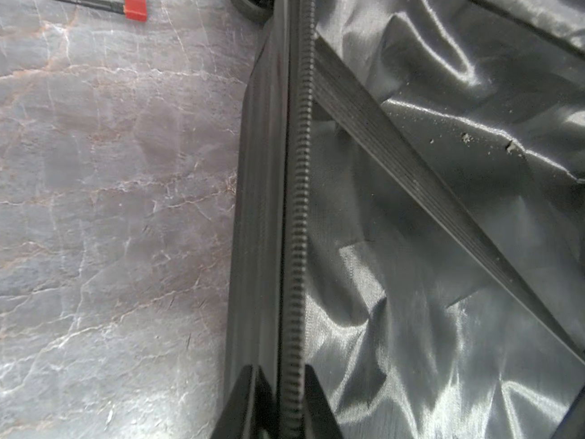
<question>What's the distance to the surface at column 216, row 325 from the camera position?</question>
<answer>16.3 cm.</answer>
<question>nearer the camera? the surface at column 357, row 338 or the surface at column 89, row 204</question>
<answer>The surface at column 89, row 204.</answer>
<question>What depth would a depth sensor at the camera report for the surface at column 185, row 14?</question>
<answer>17.0 cm.</answer>
